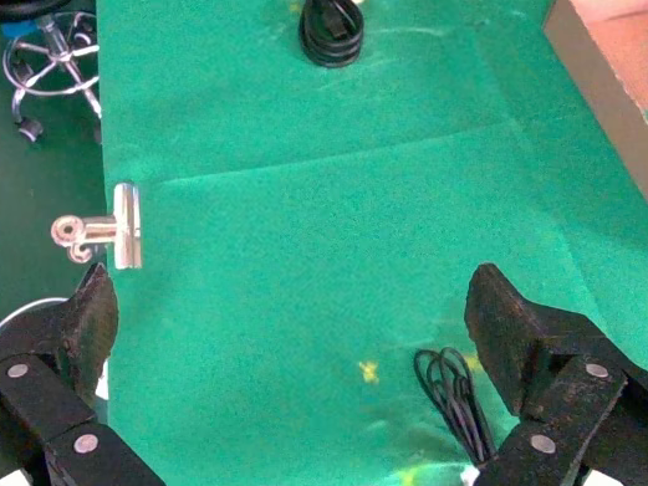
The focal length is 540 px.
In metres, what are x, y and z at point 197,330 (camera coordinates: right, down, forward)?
(-0.090, 0.062, 0.375)

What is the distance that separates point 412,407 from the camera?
0.358m

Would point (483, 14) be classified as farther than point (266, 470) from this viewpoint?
Yes

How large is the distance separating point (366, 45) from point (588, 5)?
0.190 meters

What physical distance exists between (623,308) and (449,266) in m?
0.117

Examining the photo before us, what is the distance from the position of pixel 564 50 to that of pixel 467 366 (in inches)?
11.81

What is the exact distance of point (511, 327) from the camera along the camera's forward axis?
12.7 cm

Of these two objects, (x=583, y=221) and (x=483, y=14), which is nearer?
(x=583, y=221)

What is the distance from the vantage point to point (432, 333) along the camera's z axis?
382mm

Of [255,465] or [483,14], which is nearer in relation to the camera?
[255,465]

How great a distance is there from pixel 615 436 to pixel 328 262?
0.303 meters

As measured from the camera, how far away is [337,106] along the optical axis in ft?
1.552

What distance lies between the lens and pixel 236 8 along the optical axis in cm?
52.5

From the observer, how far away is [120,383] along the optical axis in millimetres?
354

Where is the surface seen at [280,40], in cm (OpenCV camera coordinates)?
(-4.2, -19.0, 50.8)

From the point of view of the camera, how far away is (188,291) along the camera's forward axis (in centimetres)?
38.7

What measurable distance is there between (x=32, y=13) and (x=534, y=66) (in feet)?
2.982

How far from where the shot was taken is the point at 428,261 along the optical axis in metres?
0.409

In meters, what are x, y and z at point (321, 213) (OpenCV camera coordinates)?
(-0.004, -0.023, 0.423)

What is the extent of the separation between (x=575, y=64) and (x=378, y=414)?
34.2 cm

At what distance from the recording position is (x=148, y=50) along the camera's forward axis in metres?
0.497

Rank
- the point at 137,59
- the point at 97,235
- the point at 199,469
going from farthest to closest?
the point at 137,59 > the point at 97,235 > the point at 199,469

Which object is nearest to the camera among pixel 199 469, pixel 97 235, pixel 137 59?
pixel 199 469
